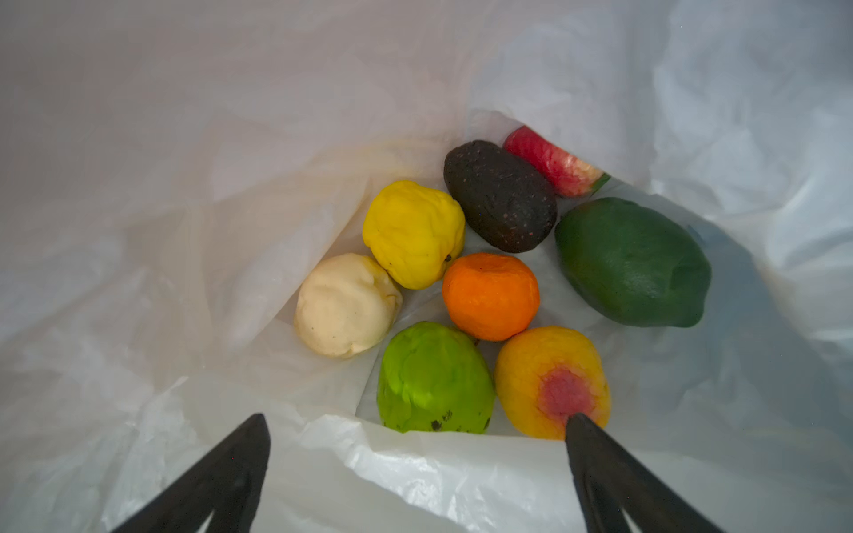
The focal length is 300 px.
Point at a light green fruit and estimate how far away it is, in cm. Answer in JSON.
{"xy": [436, 385], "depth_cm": 17.1}
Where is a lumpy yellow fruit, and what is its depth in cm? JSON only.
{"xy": [413, 232], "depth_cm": 18.9}
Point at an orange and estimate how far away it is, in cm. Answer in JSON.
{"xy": [490, 289], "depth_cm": 18.4}
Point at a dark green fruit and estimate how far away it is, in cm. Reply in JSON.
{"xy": [635, 263], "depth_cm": 16.9}
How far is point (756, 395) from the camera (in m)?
0.185
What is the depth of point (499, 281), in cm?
18.6
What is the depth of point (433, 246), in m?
0.191
